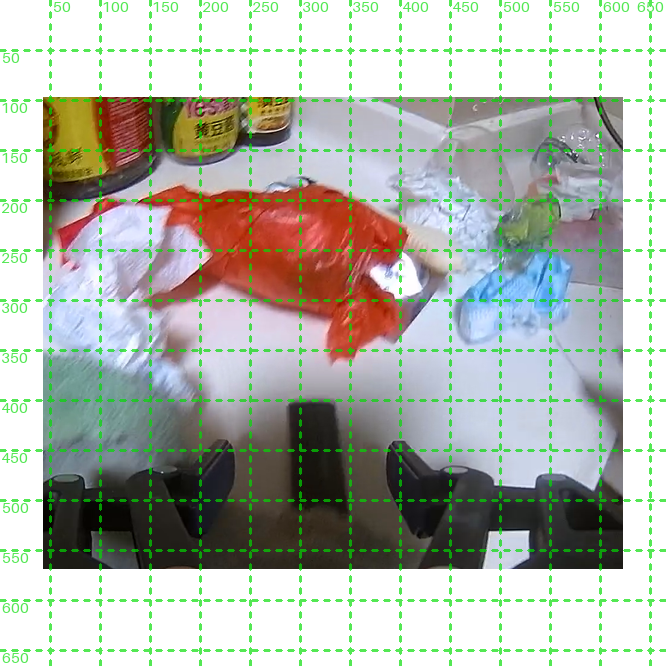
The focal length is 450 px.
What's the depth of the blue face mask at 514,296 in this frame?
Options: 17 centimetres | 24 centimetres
24 centimetres
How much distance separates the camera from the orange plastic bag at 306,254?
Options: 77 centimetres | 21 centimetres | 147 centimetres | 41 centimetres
21 centimetres
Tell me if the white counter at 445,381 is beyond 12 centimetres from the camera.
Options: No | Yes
Yes
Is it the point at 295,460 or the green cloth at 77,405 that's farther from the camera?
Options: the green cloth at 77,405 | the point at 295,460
the point at 295,460
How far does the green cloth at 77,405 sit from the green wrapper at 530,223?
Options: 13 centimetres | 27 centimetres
27 centimetres
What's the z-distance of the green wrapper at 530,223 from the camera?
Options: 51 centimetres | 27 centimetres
27 centimetres
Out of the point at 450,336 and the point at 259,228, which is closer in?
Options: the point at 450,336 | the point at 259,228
the point at 259,228
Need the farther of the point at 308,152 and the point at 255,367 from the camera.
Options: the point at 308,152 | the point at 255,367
the point at 308,152
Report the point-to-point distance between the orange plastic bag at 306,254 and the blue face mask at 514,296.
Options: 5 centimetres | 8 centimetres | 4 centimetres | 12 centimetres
12 centimetres
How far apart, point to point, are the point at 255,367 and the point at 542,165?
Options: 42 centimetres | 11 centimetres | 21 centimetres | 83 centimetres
42 centimetres
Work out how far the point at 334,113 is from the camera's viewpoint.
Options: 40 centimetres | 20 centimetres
40 centimetres
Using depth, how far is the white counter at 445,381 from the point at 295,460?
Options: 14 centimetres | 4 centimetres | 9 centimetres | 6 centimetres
9 centimetres
